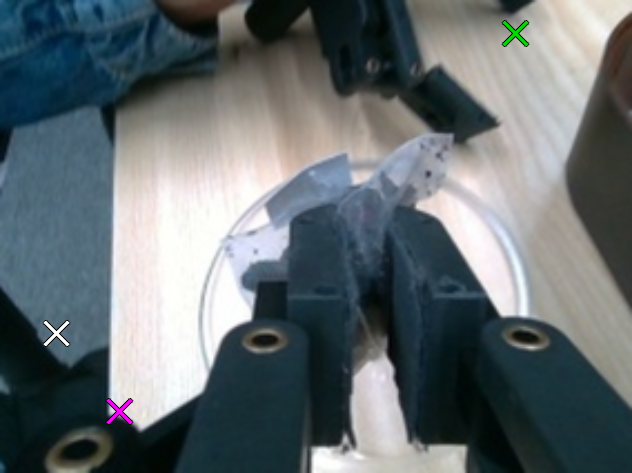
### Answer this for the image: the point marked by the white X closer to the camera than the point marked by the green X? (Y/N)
N

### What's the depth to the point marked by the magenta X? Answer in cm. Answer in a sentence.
The depth is 21.0 centimetres.

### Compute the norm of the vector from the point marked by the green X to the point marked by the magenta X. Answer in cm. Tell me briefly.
Approximately 25.7 centimetres.

